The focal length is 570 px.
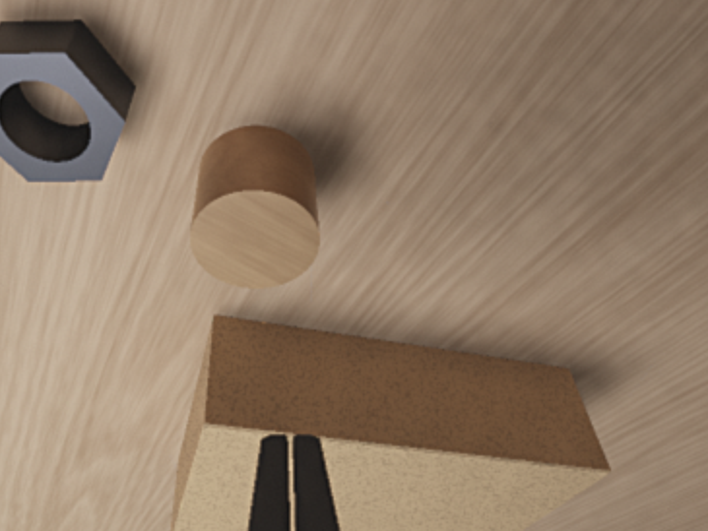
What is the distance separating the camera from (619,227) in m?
0.193

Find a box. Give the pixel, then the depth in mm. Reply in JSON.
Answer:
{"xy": [388, 442], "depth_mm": 188}

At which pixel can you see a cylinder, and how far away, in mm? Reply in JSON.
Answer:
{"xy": [255, 208], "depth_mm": 136}

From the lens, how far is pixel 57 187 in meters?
0.158

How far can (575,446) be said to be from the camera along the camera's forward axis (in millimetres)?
215

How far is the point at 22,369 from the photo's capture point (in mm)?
213

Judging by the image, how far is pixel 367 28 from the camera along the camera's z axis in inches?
5.49

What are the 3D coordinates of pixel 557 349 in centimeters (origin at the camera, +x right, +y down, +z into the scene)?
(7.8, 3.4, 23.6)

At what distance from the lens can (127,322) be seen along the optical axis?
200 mm

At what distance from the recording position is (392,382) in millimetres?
207

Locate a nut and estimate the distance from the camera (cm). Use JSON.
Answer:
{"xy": [26, 126], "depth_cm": 13.5}

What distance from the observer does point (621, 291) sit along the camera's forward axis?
0.705ft
